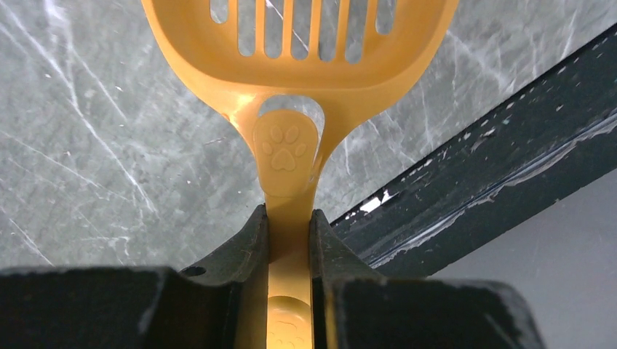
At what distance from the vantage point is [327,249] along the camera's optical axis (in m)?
0.093

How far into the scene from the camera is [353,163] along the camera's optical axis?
27.1cm

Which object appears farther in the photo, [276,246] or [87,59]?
[87,59]

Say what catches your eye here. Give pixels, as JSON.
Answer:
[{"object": "orange slotted scoop", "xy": [305, 43]}]

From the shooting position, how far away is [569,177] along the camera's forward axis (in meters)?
0.277

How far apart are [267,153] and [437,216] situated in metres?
0.238

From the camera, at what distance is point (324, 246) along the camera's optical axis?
95mm

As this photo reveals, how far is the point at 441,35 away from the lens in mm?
97

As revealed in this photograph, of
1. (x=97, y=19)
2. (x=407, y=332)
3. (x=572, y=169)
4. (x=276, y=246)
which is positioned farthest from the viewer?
(x=572, y=169)

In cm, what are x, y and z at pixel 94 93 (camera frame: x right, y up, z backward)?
(-16.2, 6.3, -23.6)

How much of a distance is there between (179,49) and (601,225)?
0.397m

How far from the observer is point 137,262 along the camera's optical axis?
1.041ft

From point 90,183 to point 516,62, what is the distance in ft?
1.185

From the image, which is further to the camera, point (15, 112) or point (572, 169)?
point (572, 169)

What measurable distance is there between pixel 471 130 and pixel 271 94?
21.3cm

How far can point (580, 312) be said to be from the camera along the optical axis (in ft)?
1.207

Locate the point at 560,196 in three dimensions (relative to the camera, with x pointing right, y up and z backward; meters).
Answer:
(0.234, -0.019, -0.287)

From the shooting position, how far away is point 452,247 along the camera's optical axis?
0.312m
